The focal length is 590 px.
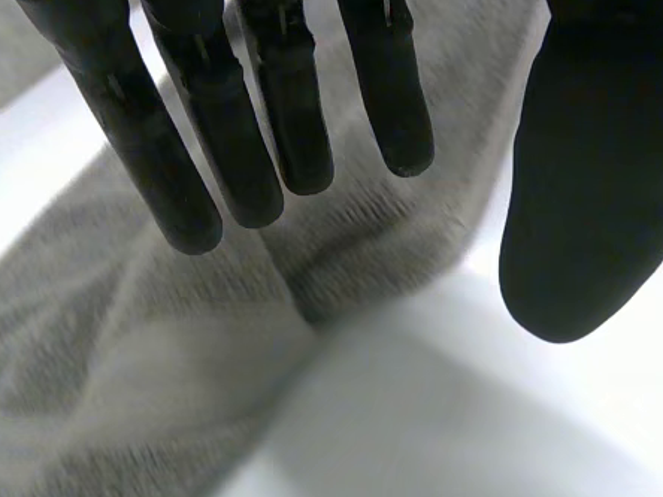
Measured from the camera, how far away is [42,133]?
57.6 centimetres

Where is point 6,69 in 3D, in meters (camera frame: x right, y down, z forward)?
(-0.355, -0.196, 0.673)

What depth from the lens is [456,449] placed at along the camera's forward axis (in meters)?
0.296

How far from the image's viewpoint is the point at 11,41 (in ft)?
2.191

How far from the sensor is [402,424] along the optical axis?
0.309 m

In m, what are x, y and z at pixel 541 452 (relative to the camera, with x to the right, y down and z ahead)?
(0.107, 0.104, 0.286)

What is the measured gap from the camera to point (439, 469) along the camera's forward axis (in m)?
0.292

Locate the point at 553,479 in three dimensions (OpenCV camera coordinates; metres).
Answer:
(0.110, 0.115, 0.278)

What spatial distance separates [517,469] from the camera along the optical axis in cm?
28.4

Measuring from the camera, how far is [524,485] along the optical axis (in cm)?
27.9

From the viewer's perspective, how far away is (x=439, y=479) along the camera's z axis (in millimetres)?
290

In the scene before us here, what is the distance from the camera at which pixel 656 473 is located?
268 mm
